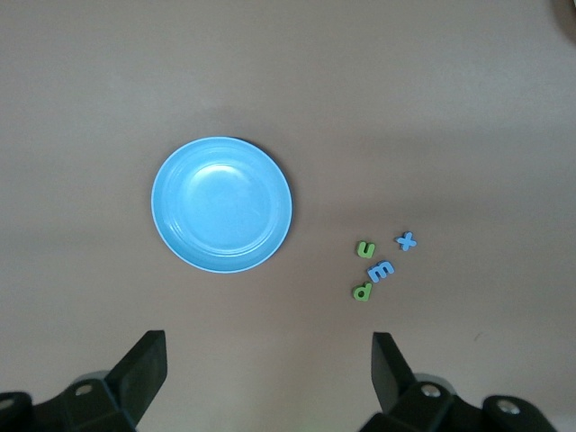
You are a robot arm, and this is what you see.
**Would an arrow drawn from the gripper pointing toward the blue cross-shaped letter aim to the left or right?**
right

**Would lifting the blue cross-shaped letter straight up in the picture leave it on the left side of the image?**
no

